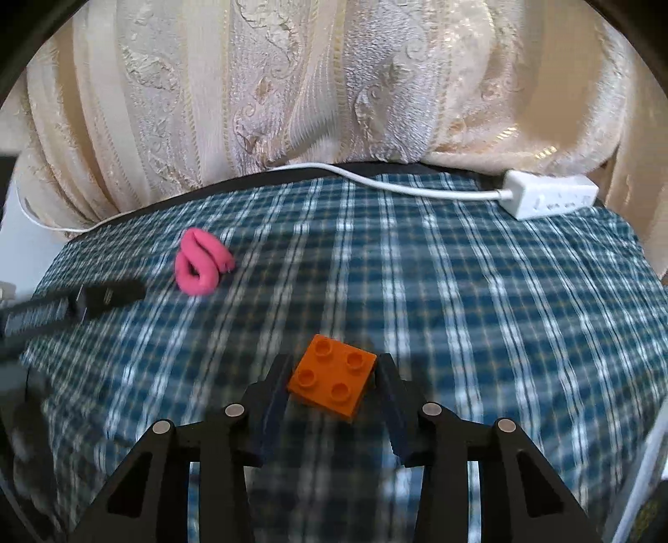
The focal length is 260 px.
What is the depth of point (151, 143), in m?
0.259
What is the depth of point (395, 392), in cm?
8.4
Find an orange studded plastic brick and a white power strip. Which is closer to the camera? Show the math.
Orange studded plastic brick: at (332, 372), depth ≈ 10.6 cm
White power strip: at (537, 195), depth ≈ 18.2 cm
Compare the depths: 10.6 < 18.2
Answer: orange studded plastic brick
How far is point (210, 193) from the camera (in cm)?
31.6
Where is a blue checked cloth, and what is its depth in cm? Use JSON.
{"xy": [539, 323], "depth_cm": 13.2}
